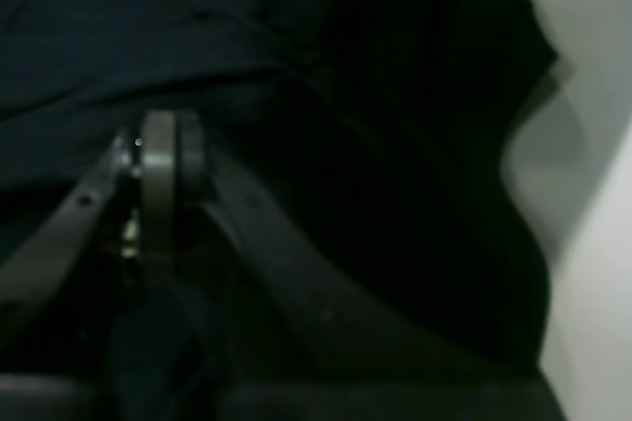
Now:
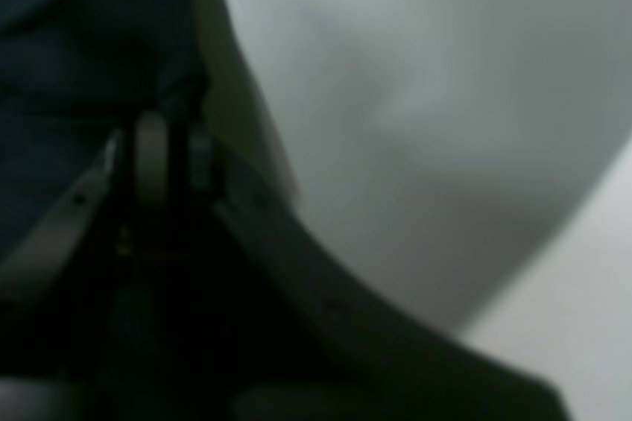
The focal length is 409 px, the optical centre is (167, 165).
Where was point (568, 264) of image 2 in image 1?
out of view
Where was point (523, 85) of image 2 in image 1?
[614, 0]
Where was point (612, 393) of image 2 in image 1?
out of view
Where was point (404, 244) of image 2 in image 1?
[549, 116]
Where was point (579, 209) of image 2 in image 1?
out of view
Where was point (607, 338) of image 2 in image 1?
out of view
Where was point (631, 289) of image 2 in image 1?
out of view
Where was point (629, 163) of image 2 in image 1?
out of view
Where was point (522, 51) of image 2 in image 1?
out of view
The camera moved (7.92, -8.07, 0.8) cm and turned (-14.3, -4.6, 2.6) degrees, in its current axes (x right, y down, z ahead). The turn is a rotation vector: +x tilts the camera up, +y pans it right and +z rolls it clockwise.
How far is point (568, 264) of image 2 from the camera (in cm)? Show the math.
In image 1: out of view, so can't triangulate
Estimated depth ≈ 10.3 cm
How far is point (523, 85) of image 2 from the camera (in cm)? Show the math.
In image 1: (614, 0)
Lens distortion: too large to triangulate
Estimated depth ≈ 10.5 cm
